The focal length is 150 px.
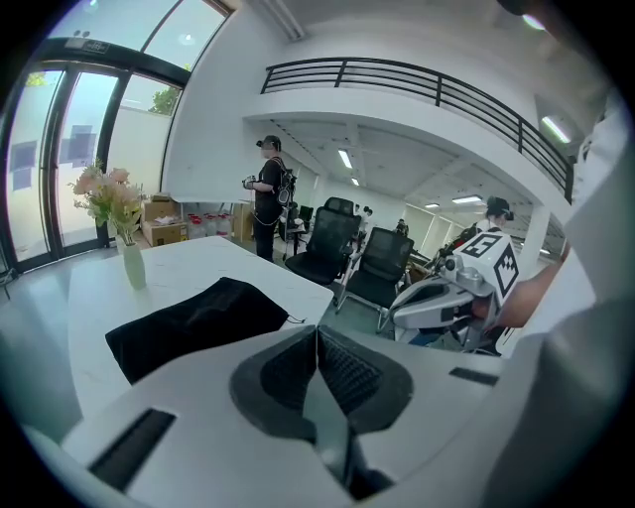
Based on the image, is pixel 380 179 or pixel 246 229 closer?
pixel 246 229

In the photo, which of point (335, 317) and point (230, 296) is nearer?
point (230, 296)

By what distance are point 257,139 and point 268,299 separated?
142.96 inches

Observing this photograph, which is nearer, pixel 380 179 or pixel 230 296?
pixel 230 296

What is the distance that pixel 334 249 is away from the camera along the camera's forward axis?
1.632 metres

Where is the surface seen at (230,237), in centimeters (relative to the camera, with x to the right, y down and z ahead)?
(-154.2, -24.1, 247.6)

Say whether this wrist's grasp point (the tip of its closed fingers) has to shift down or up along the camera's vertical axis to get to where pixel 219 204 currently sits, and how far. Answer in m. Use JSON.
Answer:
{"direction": "up", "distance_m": 0.874}

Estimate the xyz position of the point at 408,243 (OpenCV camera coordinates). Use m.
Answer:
(0.959, -0.078, 1.426)

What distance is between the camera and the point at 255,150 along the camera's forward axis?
9.112 feet

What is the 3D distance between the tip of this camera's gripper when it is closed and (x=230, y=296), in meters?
0.313

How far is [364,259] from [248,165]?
3.020m

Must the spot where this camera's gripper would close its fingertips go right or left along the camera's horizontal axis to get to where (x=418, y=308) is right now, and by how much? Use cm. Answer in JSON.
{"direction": "right", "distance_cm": 11.5}

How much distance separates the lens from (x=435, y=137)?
1.364m

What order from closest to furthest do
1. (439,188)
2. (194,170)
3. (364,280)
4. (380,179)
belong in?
(364,280), (194,170), (439,188), (380,179)

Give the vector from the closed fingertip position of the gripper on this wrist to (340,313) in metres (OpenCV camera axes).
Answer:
(0.263, 0.641, 1.482)

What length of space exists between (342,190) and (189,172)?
4.330 m

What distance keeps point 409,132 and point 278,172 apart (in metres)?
1.870

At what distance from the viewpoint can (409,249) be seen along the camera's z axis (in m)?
1.418

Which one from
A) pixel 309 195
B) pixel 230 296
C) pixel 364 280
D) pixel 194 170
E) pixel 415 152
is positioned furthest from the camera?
pixel 309 195

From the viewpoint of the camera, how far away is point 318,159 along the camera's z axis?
4558mm

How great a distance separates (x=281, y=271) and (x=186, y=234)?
71.63 inches

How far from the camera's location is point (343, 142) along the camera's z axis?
2996mm

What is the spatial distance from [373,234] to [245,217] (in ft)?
8.568

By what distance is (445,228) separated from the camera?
388.8cm

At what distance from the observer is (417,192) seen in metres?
4.003

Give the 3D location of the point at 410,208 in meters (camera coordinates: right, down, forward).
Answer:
(2.998, -1.353, 4.256)

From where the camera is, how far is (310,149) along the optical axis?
398.9 cm
